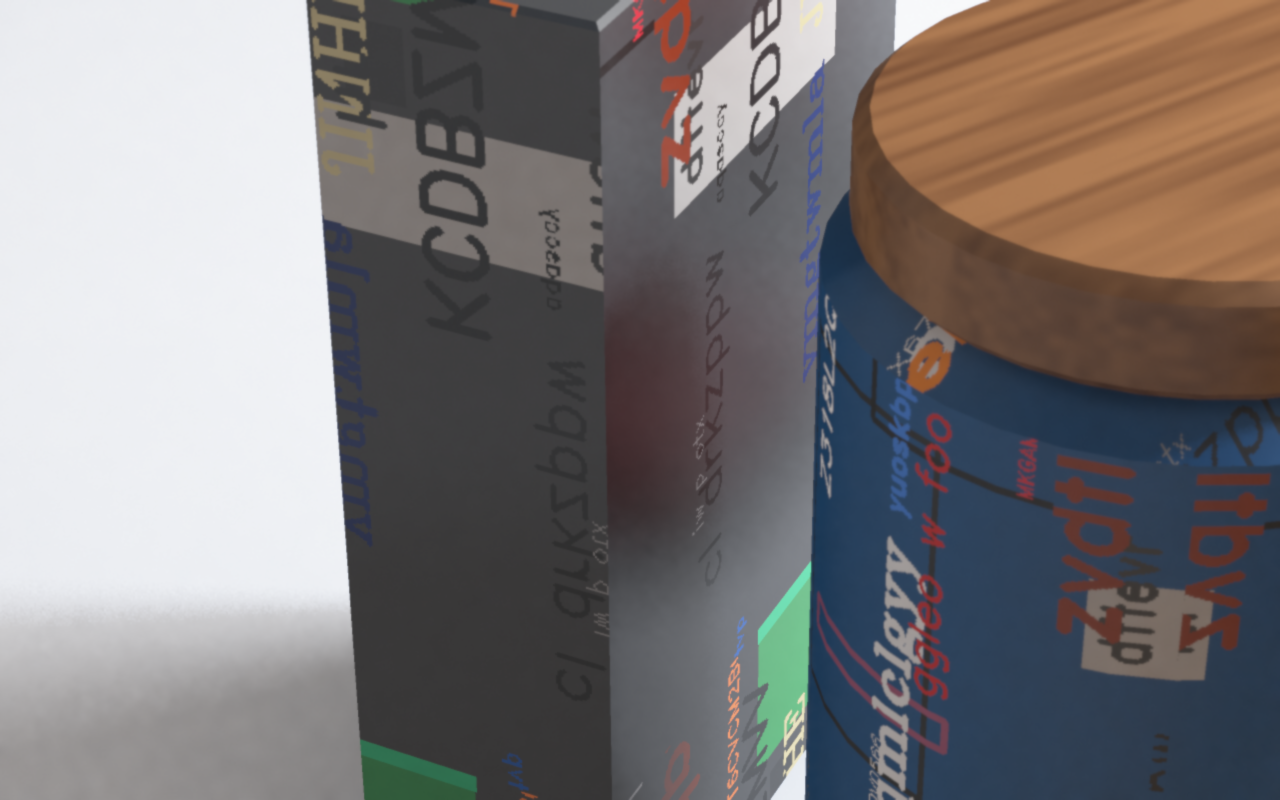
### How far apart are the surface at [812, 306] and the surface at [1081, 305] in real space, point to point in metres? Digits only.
0.121

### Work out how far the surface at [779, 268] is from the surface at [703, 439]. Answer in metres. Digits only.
0.028

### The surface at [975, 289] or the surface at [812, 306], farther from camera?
surface at [812, 306]

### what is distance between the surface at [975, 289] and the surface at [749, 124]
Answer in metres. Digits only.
0.080

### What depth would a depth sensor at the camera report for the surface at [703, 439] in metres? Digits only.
0.427

